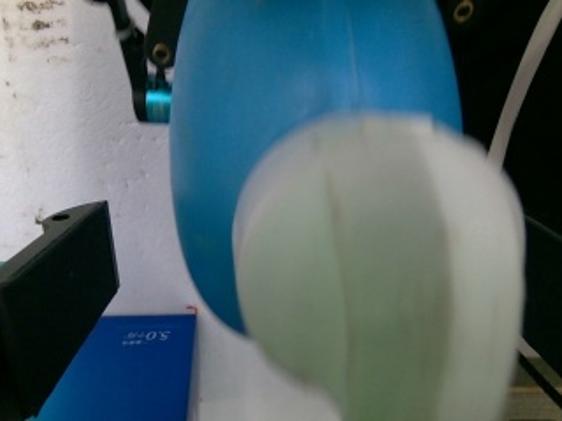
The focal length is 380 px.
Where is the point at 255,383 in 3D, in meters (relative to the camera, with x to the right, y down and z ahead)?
(-0.024, 0.158, 0.347)

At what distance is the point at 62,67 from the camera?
0.246 metres

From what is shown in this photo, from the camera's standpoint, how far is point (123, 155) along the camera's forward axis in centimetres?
26.8

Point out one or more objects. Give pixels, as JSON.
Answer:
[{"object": "cap", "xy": [376, 271]}]

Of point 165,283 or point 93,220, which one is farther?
point 165,283

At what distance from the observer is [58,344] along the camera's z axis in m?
0.071

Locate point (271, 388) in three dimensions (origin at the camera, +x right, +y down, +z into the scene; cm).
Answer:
(-0.9, 16.5, 35.2)

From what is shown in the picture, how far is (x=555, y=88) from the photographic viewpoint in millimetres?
324

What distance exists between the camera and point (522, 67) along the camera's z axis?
32.8 centimetres

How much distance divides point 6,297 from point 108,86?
23.2 cm

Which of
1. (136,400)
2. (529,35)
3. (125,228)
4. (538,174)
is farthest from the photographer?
(538,174)

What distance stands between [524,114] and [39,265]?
389 mm

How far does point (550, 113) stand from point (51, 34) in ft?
1.275

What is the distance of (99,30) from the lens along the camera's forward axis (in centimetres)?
24.4

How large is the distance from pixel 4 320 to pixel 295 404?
1.156ft

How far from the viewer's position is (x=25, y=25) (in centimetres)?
23.6

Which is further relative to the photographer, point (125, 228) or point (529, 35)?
point (529, 35)

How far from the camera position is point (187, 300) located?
311 millimetres
